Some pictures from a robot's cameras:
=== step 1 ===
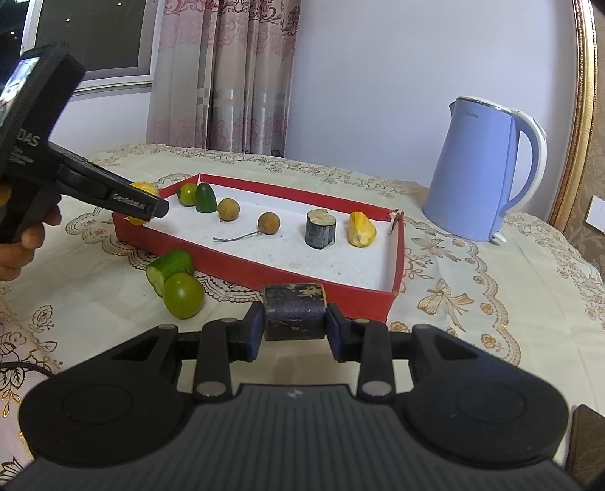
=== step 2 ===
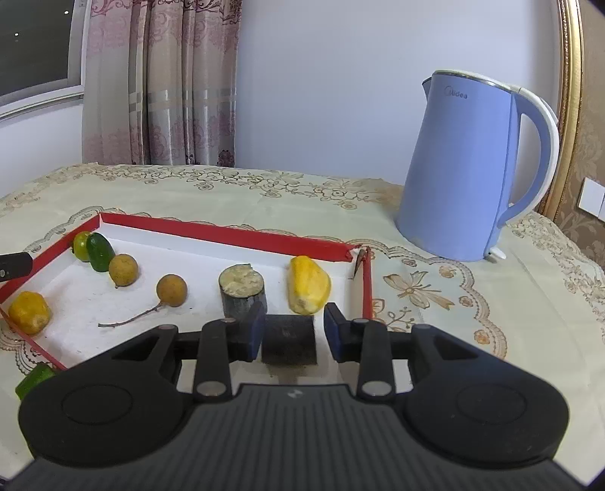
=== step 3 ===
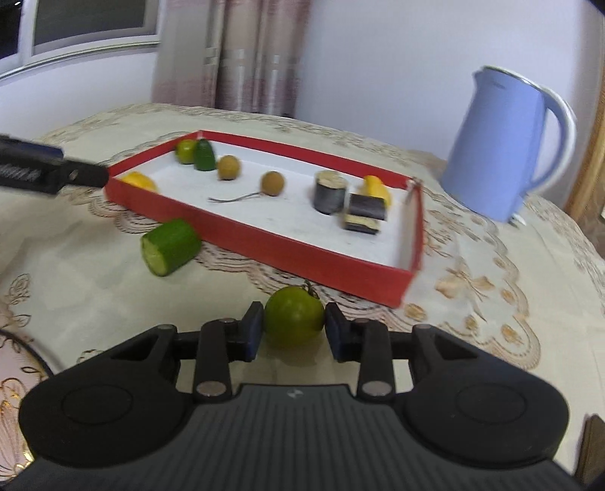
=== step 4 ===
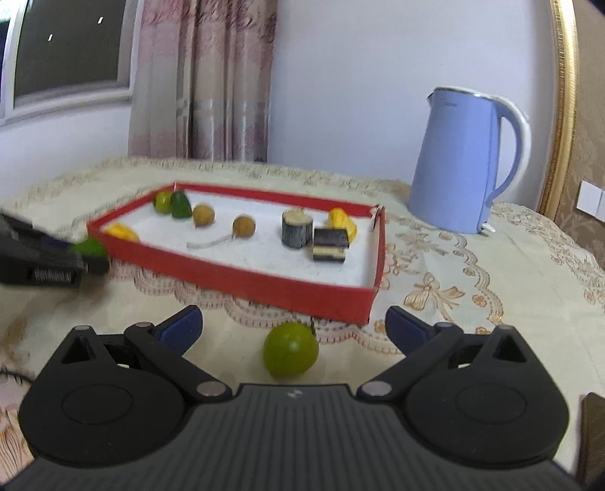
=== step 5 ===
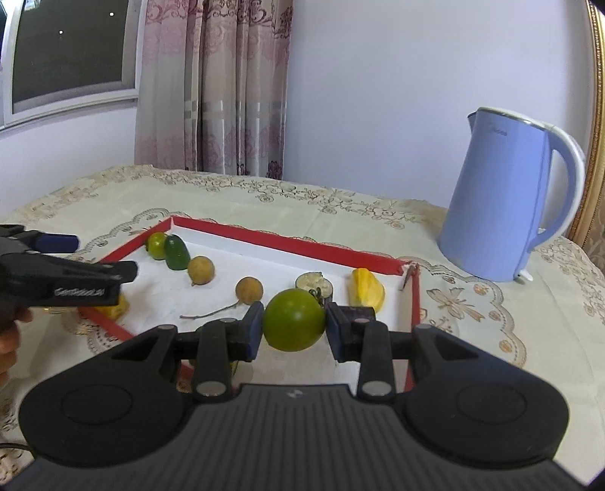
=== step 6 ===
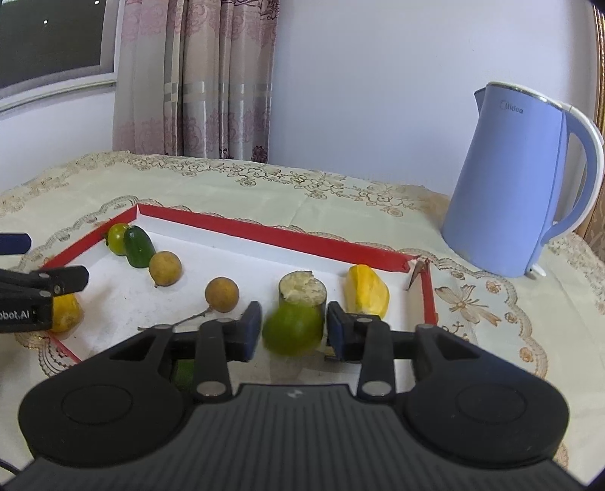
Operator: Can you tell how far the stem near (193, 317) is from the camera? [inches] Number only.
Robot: 8.1
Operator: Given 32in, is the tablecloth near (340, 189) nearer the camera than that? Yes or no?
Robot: yes
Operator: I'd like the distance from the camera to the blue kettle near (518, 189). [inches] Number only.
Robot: 9.8
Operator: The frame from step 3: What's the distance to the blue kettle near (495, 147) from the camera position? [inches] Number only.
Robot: 12.7
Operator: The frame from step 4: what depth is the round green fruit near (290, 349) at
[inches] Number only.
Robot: 6.2
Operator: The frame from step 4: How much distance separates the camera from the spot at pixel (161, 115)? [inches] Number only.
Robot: 35.4
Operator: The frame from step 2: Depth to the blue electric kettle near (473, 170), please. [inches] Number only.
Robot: 10.9
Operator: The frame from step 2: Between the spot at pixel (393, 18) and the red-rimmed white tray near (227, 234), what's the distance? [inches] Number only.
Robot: 41.4
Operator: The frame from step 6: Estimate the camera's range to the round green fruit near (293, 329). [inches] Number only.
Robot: 5.0
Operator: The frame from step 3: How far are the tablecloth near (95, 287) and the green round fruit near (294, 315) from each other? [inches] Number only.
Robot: 6.2
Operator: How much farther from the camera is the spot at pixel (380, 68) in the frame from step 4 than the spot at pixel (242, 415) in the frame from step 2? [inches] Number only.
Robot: 37.9
